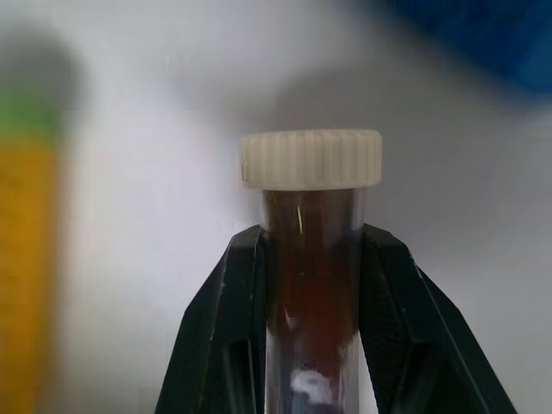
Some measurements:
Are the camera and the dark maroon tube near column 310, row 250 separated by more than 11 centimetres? no
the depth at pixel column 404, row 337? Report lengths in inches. about 2.4 inches
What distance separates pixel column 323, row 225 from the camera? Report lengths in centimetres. about 7.6 centimetres
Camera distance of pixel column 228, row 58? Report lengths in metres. about 0.111 metres
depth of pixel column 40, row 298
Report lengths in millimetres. about 115 millimetres
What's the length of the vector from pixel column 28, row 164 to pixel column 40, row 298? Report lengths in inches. about 1.8 inches
